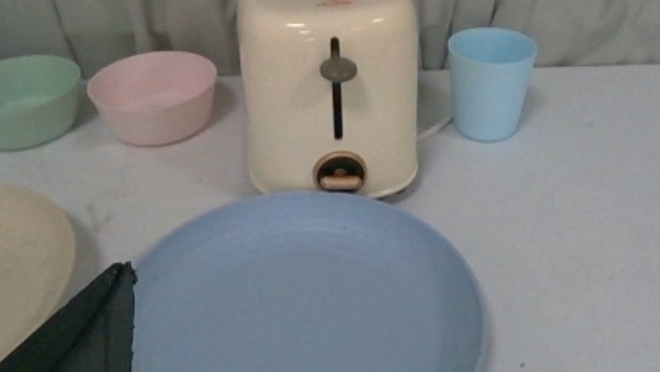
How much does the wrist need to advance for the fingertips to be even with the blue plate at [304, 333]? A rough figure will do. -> Around 0.22 m
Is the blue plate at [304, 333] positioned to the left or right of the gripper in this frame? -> Left
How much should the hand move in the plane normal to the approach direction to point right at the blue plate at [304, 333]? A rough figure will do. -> Left: 0.02 m / down: 0.26 m
